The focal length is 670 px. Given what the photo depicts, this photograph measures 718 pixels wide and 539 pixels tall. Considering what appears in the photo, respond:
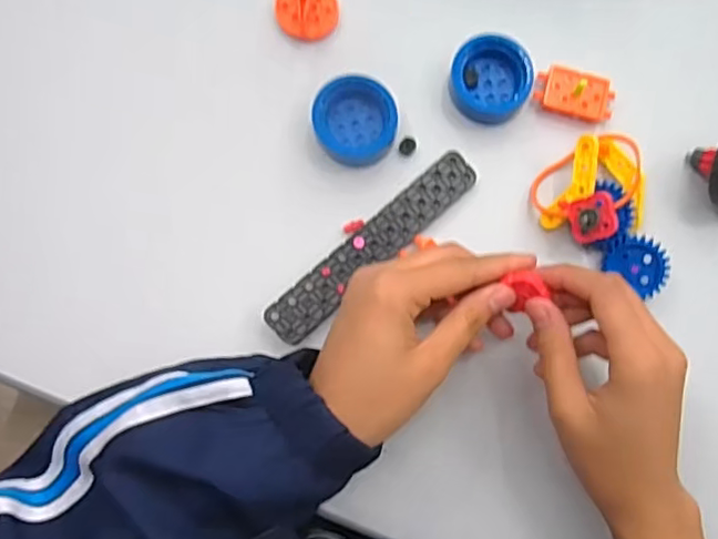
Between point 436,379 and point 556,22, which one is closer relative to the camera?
point 436,379

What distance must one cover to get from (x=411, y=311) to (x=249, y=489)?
0.369 feet

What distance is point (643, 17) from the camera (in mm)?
429

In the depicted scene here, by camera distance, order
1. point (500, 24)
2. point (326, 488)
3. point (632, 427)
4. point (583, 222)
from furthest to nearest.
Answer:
point (500, 24) → point (583, 222) → point (326, 488) → point (632, 427)

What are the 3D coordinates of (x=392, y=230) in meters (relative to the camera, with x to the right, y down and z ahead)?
(0.021, -0.023, 0.394)

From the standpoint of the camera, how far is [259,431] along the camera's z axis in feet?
1.062

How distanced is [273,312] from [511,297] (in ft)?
0.440

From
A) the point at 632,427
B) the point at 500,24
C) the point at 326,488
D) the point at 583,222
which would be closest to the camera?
the point at 632,427

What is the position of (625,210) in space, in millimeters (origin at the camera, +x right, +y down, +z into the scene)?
(156, -35, 377)

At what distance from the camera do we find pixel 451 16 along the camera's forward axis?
17.54 inches

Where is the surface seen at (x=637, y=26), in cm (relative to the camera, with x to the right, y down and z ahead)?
(18.3, -16.0, 43.0)

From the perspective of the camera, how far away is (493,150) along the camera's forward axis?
41.2 cm

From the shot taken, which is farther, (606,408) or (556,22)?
(556,22)

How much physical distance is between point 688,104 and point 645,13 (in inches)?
2.61

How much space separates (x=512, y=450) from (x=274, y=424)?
5.68 inches

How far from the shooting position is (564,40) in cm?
44.0

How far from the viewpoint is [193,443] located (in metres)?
0.323

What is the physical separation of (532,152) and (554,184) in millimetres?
25

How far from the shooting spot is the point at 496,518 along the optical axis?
1.212 ft

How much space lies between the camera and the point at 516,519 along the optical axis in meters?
0.368

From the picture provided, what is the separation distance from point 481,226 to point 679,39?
0.607 ft

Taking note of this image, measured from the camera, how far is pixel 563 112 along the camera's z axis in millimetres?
403

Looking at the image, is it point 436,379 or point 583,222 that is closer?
point 436,379
